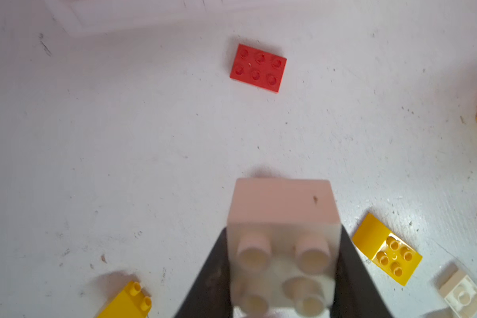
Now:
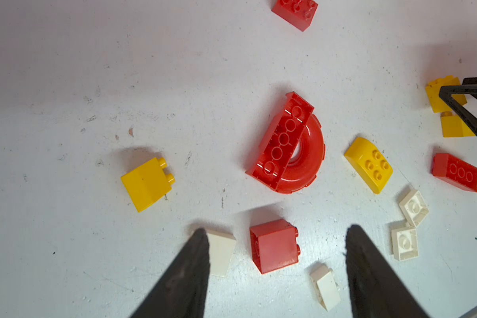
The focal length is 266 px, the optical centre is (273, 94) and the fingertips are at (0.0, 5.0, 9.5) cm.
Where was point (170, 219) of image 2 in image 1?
out of view
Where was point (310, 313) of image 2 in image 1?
out of view
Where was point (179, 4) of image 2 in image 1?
[124, 108]
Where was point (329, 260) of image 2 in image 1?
out of view
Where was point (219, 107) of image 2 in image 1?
[187, 213]
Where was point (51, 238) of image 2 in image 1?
out of view
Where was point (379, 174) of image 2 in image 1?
[399, 268]
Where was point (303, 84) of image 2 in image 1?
[285, 161]
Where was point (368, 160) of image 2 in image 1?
[380, 252]
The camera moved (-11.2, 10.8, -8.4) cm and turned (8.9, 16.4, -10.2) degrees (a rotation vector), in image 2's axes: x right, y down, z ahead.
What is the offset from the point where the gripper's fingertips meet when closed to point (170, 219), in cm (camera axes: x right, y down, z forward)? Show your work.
Match in image 1: out of view, so can't triangulate
Depth by eye ≈ 25.3 cm
Right of the camera ≈ -9.8 cm
Down from the camera ≈ 11.1 cm
From the fingertips = (right, down, depth) - fingertips = (-9.8, 11.1, 25.3) - (0.0, 5.0, 9.5) = (-9.8, 6.1, 15.8) cm
Would closing now pinch that exact spot? no
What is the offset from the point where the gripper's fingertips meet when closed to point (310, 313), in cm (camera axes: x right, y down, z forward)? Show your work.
Match in image 1: out of view, so can't triangulate
Depth by eye ≈ 28.4 cm
Right of the camera ≈ 3.9 cm
Down from the camera ≈ 22.0 cm
From the fingertips = (right, down, depth) - fingertips = (3.9, 22.0, 28.4) - (0.0, 5.0, 9.5) = (3.9, 17.0, 18.9) cm
Would closing now pinch that exact spot? no
